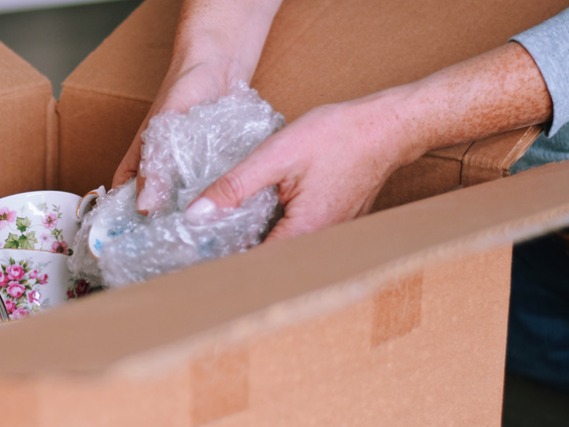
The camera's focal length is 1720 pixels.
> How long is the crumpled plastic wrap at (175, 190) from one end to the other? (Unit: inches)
6.5 inches
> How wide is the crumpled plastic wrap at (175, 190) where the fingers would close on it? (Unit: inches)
3.6 inches
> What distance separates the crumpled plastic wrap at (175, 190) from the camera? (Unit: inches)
44.7 inches
